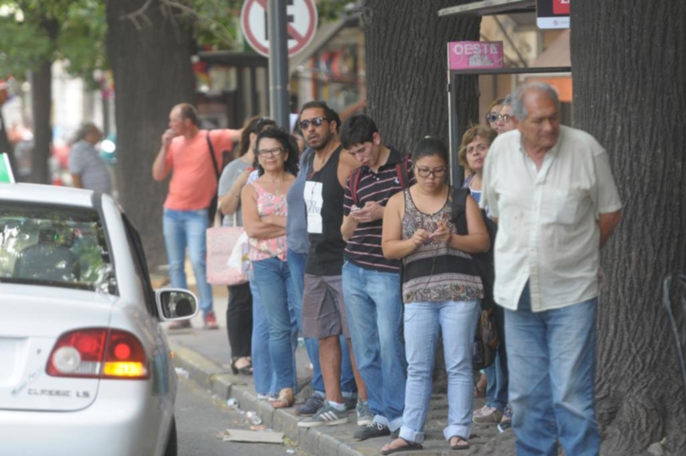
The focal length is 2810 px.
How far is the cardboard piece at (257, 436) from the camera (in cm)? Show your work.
Edge pixels: (223, 435), (283, 437)
Real span ≈ 36.9 cm
Span in pixels = √((283 - 223)² + (437 - 435)²) = 60 px
Distance from the camera = focal length × real span / span in pixels = 2810 × 36.9 / 60 = 1728.2 cm
